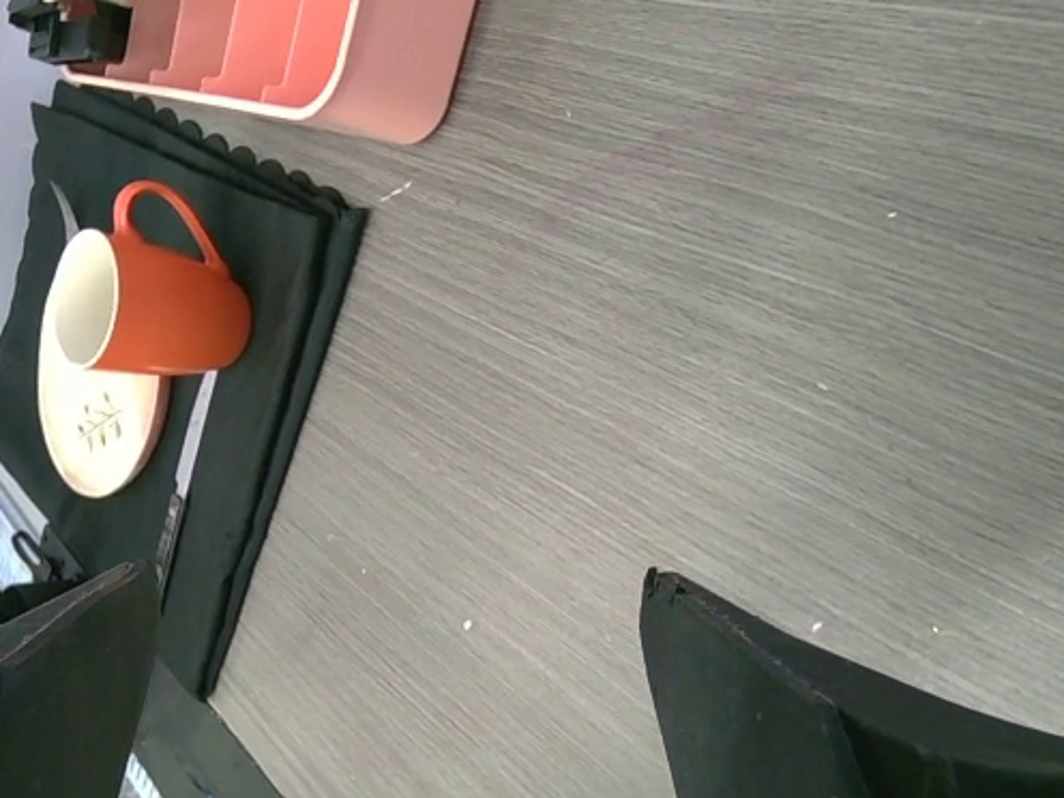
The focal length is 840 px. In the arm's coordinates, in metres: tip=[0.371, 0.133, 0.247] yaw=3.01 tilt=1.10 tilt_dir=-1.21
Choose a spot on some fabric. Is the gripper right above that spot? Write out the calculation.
Fabric: at (288, 239)
Where the gripper would land: (809, 549)
Gap right in the image ≈ -0.287 m
Gap up in the image ≈ 0.174 m
Image right, in the arm's axes = (cos(yaw), sin(yaw)) = (cos(3.01), sin(3.01)) = (-0.991, 0.131)
Image up, in the arm's axes = (-sin(yaw), cos(yaw)) = (-0.131, -0.991)
Move = gap right × image right + gap up × image up = -0.287 × (-0.991, 0.131) + 0.174 × (-0.131, -0.991) = (0.262, -0.210) m
Target = tip + move = (0.371, 0.133) + (0.262, -0.210) = (0.633, -0.077) m
Length of the move = √(0.262² + (-0.210)²) = 0.336 m
Lined up (within 0.02 m)? 0.336 ≥ 0.02, so no
